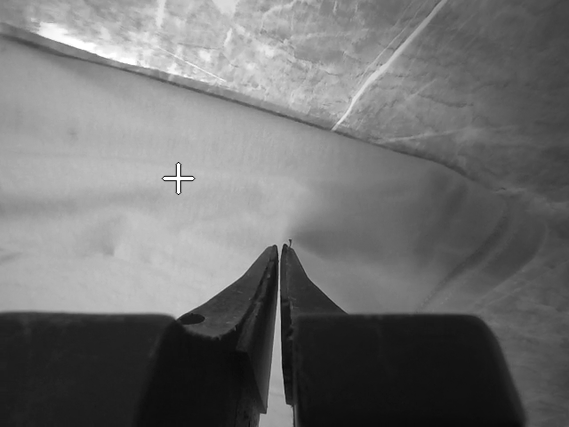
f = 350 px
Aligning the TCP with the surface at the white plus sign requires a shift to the left.
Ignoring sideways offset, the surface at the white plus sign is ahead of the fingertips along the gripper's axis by 3 cm.
